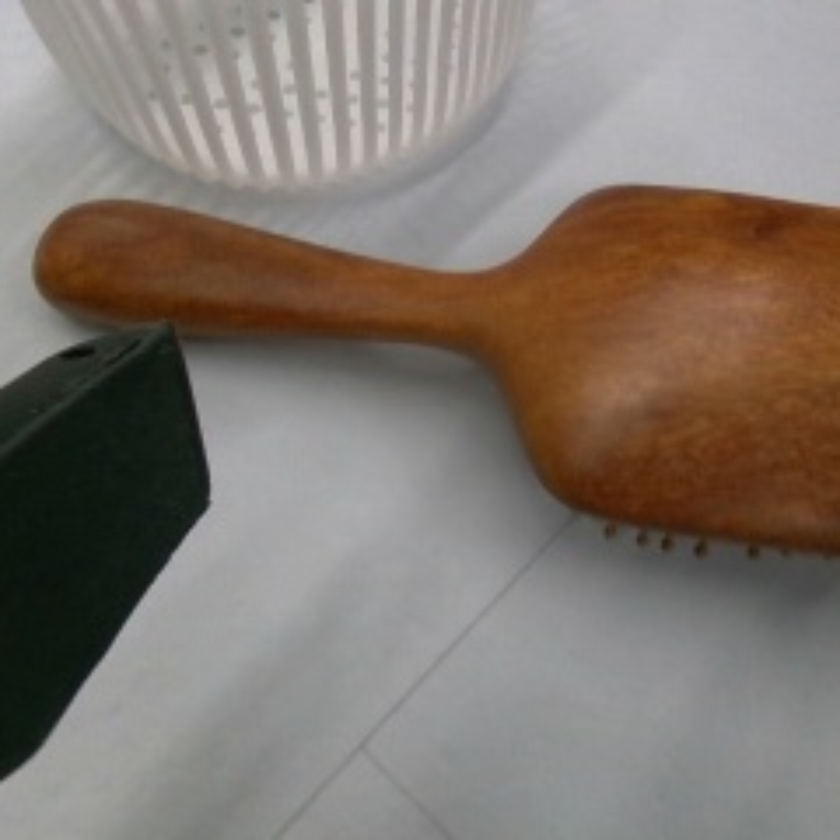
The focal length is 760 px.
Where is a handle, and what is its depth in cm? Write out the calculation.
Pixel: (141, 264)
Edge pixels: (40, 251), (477, 311)
Apparent span = sqrt((477 - 40)^2 + (311 - 251)^2) = 441 px
Actual span ≈ 9.5 cm
Depth = focal length * actual span / apparent span = 760 * 9.5 / 441 = 16.4 cm
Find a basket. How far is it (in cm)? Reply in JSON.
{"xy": [271, 96], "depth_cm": 15.4}
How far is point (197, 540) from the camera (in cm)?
16.3
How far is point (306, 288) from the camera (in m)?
0.165
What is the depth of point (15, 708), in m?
0.063
